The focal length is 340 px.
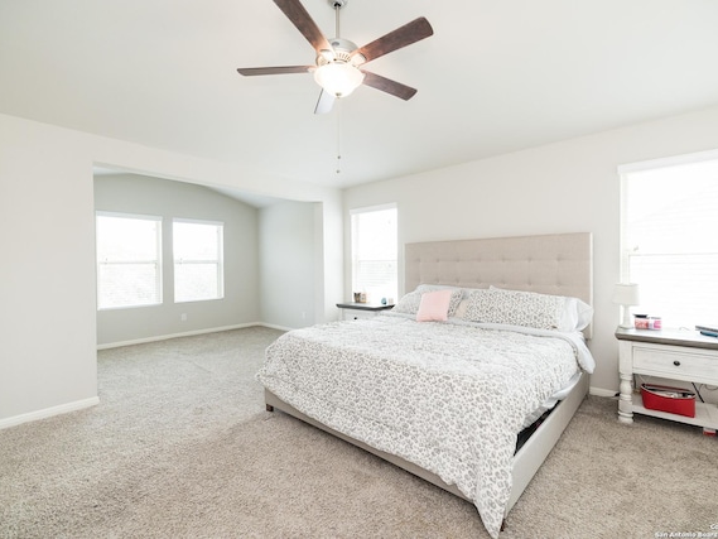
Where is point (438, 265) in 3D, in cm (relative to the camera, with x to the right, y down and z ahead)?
(97, -5, 415)

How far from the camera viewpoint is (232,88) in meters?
2.41

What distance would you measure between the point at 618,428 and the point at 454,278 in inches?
78.7

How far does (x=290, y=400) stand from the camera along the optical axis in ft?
8.38

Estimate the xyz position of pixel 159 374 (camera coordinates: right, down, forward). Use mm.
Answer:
(-2296, 1208, 3936)

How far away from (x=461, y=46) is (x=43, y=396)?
4.10 metres

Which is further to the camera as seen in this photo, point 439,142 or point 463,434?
point 439,142

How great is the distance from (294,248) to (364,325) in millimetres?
3492

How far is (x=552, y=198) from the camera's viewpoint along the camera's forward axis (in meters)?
3.41

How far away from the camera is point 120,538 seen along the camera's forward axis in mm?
1555

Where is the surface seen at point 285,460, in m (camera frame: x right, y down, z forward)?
(-0.46, 1.20, 2.15)

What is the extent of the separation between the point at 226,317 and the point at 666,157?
21.8 feet

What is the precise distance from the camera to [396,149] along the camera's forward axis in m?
3.61

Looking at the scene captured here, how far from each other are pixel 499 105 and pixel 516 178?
1.21 m

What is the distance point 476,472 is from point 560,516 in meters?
0.51

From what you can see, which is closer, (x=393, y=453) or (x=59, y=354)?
(x=393, y=453)

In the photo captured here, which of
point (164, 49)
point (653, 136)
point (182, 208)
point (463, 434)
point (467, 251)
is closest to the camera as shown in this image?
point (463, 434)

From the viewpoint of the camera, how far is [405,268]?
14.8 feet

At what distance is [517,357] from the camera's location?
6.82 feet

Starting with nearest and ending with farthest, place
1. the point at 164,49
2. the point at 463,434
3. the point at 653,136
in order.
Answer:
the point at 463,434
the point at 164,49
the point at 653,136

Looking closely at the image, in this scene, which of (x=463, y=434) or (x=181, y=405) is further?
(x=181, y=405)

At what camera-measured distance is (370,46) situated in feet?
5.12

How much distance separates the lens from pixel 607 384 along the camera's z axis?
3.13 metres
